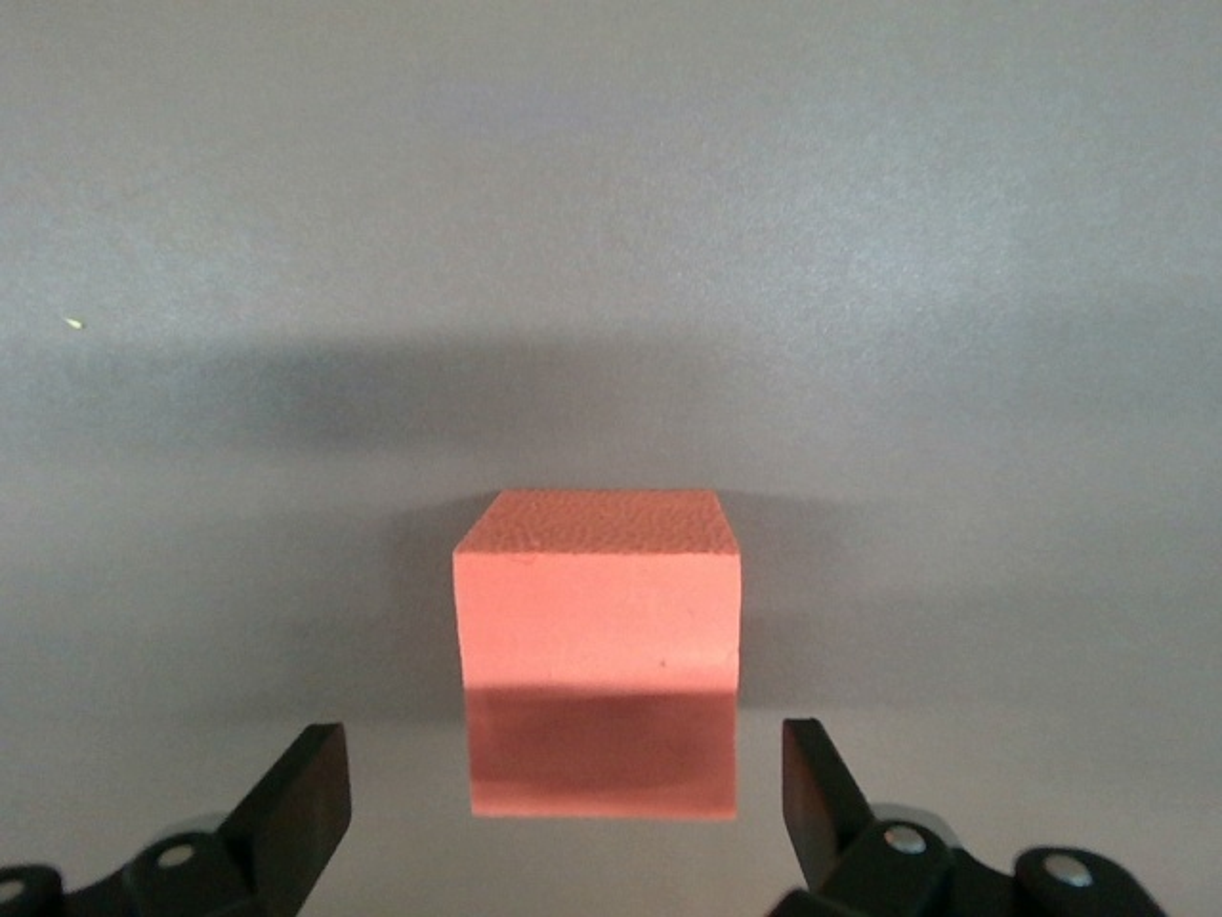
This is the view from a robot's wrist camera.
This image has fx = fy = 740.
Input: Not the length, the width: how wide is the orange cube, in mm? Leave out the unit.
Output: 58
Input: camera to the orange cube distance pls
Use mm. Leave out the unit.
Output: 153
